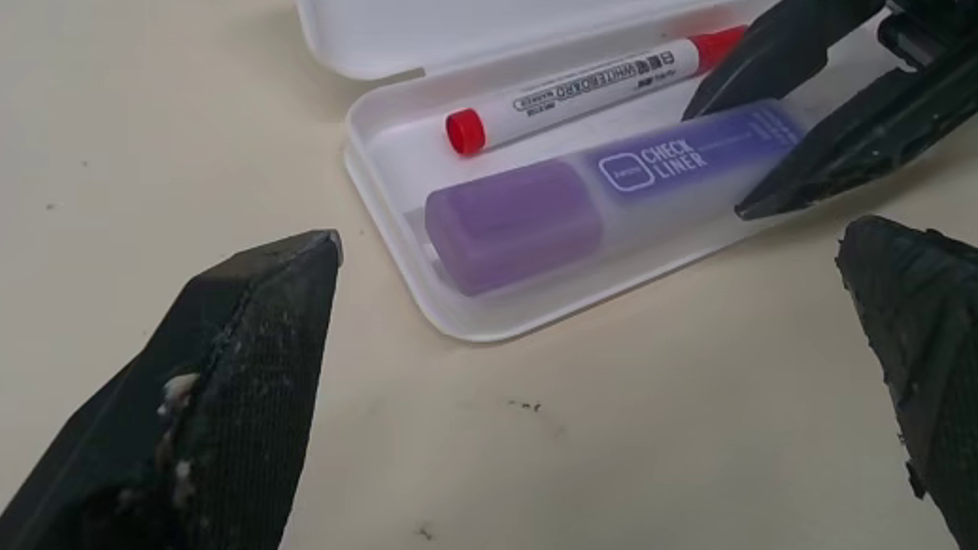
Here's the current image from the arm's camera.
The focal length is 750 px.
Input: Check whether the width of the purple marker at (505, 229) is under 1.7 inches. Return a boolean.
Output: True
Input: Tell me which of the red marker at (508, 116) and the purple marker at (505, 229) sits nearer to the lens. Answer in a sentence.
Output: Out of the red marker at (508, 116) and the purple marker at (505, 229), closest to the camera is the purple marker.
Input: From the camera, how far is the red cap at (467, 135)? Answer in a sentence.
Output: Relative to the camera, the red cap at (467, 135) sits at a depth of 9.0 inches.
